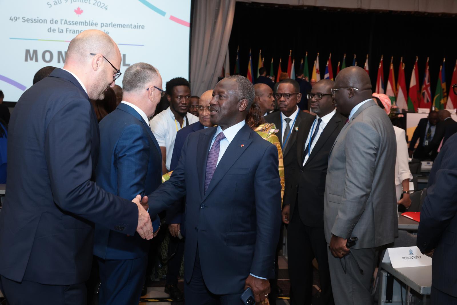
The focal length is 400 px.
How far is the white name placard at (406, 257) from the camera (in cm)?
260.5
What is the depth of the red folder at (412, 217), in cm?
345.9
